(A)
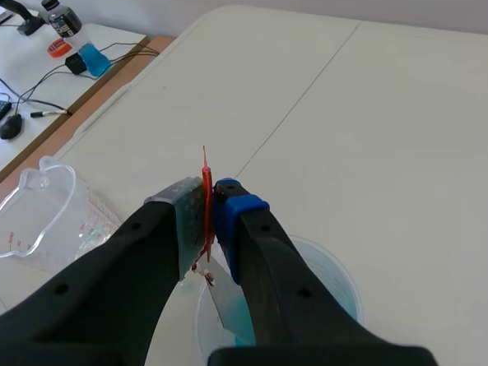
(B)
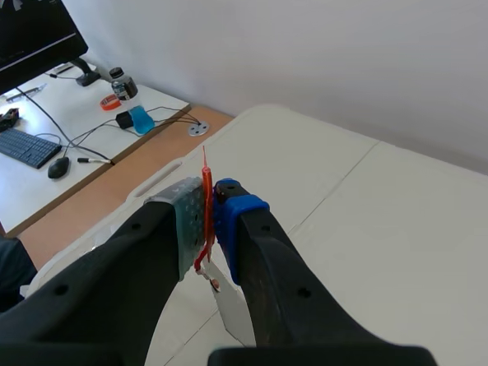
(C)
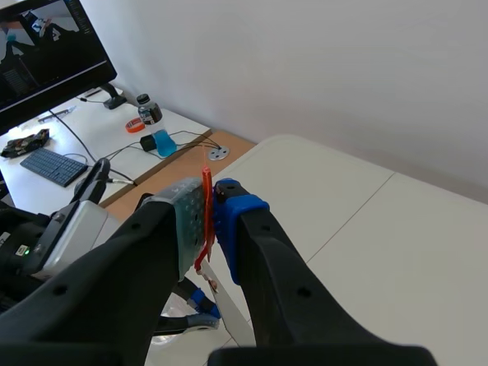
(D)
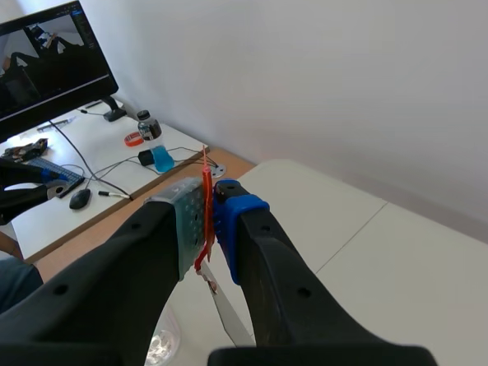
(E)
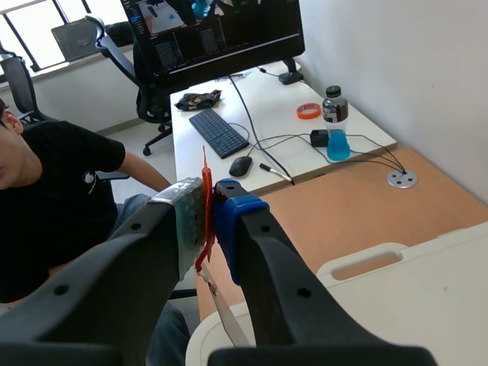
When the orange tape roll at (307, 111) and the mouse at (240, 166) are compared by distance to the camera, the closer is the mouse.
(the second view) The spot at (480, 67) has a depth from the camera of 479 mm.
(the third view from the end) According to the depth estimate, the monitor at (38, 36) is 1199 mm from the camera.
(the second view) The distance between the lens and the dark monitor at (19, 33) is 1163 mm.
